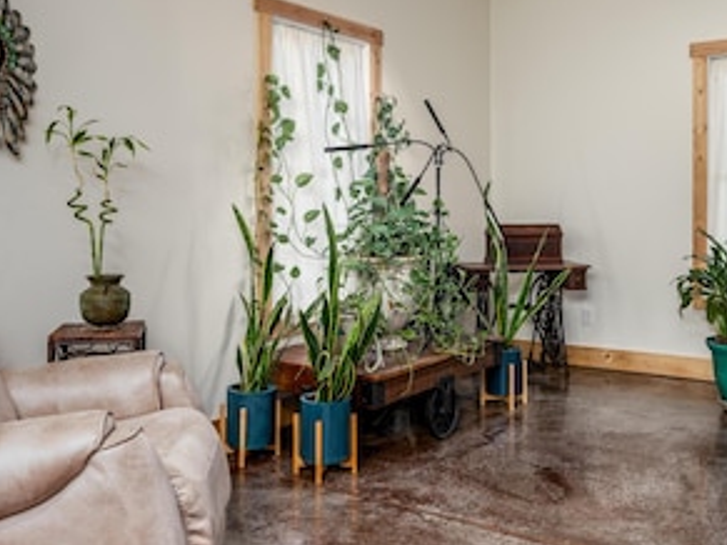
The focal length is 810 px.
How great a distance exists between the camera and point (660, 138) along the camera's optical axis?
553 centimetres

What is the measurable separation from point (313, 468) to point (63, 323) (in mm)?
1227

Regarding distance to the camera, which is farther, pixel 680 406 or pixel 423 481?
pixel 680 406

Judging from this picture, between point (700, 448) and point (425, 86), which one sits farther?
point (425, 86)

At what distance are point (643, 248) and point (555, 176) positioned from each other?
845mm

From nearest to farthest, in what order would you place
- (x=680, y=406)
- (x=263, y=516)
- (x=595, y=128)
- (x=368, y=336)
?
(x=263, y=516) → (x=368, y=336) → (x=680, y=406) → (x=595, y=128)

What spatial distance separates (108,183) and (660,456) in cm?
278

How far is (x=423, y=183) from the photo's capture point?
5.70m

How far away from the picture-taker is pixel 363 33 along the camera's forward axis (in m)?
4.89

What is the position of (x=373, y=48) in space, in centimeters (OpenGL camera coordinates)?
(7, 140, -499)

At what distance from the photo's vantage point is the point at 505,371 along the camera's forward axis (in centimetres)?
474

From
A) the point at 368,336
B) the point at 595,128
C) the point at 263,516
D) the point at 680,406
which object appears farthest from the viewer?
the point at 595,128

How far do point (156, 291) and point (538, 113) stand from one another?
3.50 m

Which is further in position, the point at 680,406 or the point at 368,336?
the point at 680,406

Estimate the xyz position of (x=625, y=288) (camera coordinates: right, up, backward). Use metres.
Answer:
(1.86, -0.11, -5.73)

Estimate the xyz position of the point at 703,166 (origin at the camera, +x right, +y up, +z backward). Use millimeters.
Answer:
(2283, 717, -5357)

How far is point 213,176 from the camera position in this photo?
397 centimetres

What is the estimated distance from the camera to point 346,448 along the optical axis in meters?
3.57

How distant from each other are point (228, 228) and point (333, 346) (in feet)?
2.93

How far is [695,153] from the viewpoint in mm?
5380

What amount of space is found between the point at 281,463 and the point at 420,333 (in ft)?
3.20

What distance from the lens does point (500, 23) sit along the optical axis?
20.3 feet

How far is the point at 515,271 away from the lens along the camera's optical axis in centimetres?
545
